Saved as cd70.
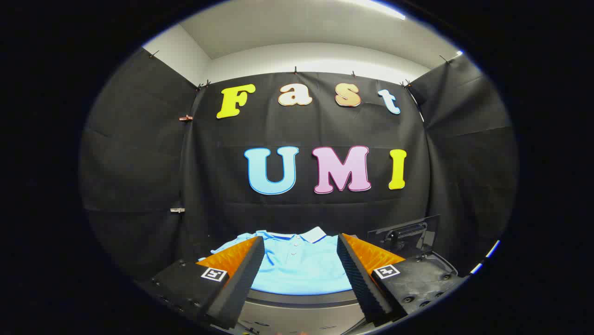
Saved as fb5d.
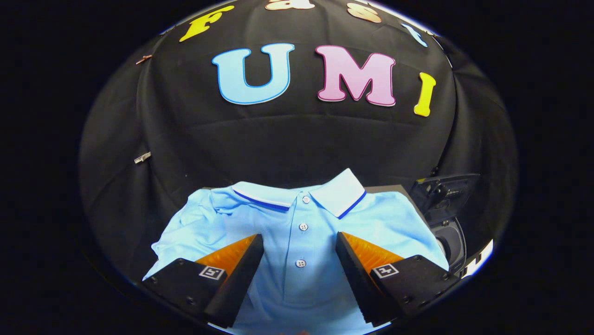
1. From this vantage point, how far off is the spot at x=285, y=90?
Looking through the camera, the spot at x=285, y=90 is about 50.1 centimeters away.
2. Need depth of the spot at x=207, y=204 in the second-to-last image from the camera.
The camera depth at the spot at x=207, y=204 in the second-to-last image is 81.6 centimeters.
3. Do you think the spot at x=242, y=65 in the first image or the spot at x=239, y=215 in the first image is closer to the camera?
Of the two, the spot at x=242, y=65 in the first image and the spot at x=239, y=215 in the first image, the one nearest the camera is the spot at x=239, y=215 in the first image.
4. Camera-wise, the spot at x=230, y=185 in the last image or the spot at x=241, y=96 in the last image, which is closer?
Between the spot at x=241, y=96 in the last image and the spot at x=230, y=185 in the last image, the nearer to the camera turns out to be the spot at x=241, y=96 in the last image.
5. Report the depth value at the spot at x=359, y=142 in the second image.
From the look of it, the spot at x=359, y=142 in the second image is 65.5 centimeters from the camera.
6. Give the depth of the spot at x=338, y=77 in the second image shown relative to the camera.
Measured from the camera, the spot at x=338, y=77 in the second image shown is 47.3 centimeters away.
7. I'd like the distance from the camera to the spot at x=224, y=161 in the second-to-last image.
From the look of it, the spot at x=224, y=161 in the second-to-last image is 86.2 centimeters from the camera.
